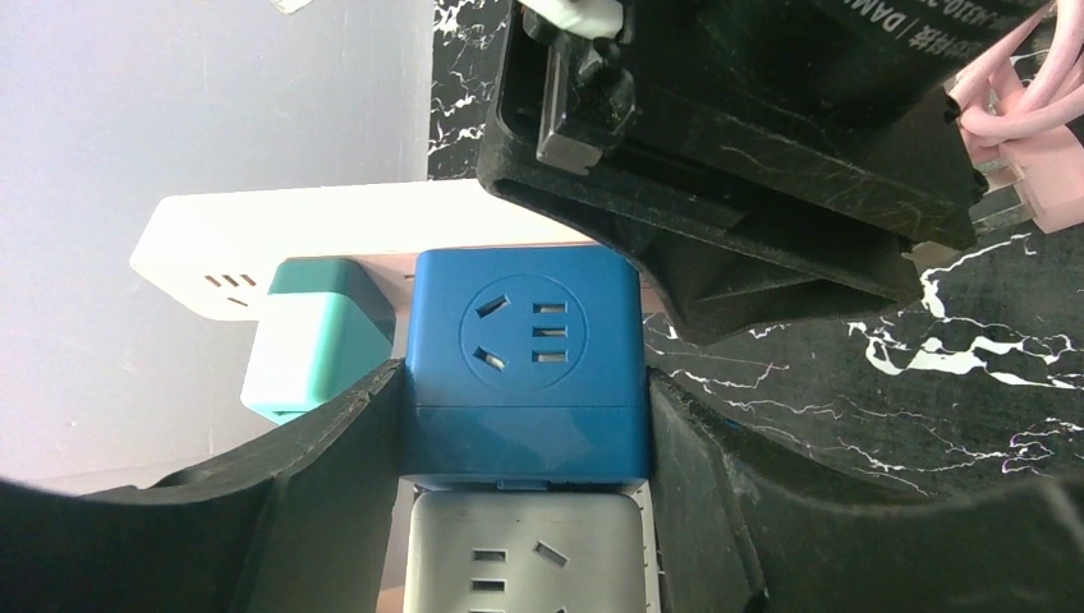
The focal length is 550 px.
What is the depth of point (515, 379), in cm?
12.6
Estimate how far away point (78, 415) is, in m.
0.48
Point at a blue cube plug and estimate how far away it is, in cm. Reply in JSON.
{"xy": [524, 415], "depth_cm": 12.5}
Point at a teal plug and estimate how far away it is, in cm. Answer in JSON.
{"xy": [325, 328], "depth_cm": 14.2}
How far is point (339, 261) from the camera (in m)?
0.15
